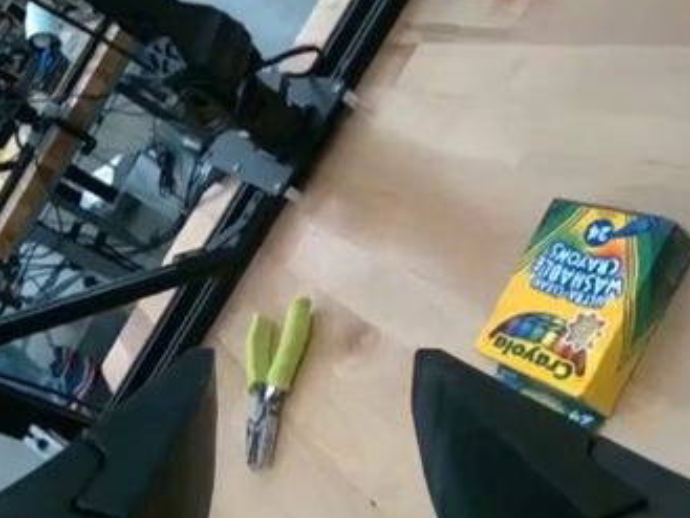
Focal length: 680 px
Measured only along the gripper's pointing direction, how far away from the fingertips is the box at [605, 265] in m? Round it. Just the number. 0.22
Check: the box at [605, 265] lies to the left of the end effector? nope
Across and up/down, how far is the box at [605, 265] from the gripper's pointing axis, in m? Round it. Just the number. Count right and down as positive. 0.16, 0.06
